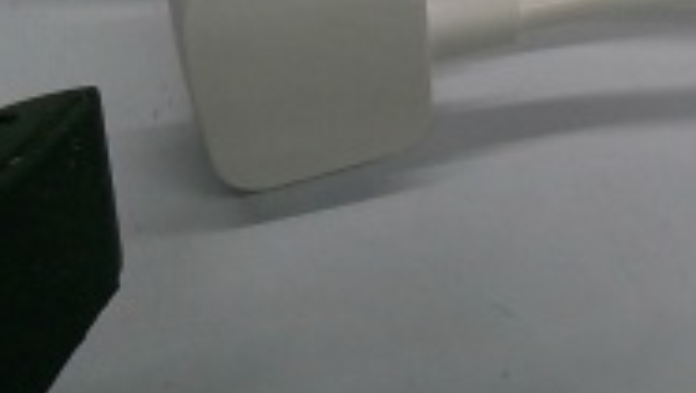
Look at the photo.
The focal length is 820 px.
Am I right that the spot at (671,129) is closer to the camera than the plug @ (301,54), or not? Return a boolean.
False
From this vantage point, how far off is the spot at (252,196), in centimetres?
13.8 centimetres
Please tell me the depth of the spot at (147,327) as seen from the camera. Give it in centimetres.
12.7 centimetres
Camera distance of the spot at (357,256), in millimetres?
136 millimetres
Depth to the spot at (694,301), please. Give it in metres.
0.138 metres
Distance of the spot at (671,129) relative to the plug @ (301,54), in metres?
0.080 metres
